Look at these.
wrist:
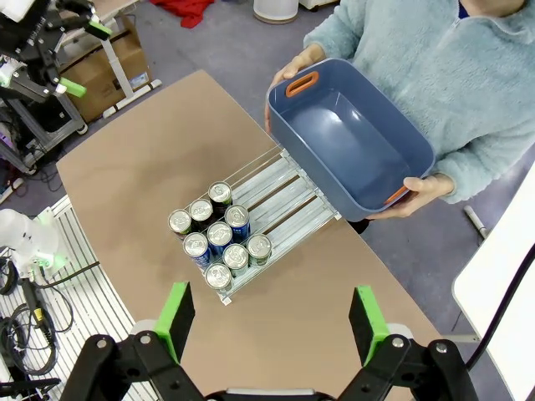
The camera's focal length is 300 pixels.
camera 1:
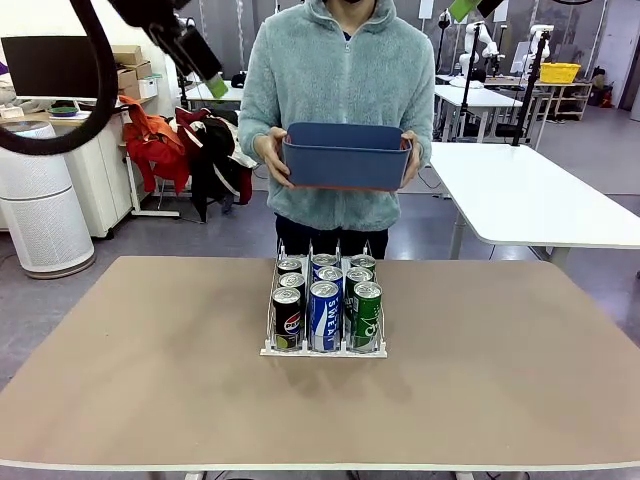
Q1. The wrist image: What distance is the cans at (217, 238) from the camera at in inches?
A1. 23.9

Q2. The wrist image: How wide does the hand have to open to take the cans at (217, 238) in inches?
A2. 2.0

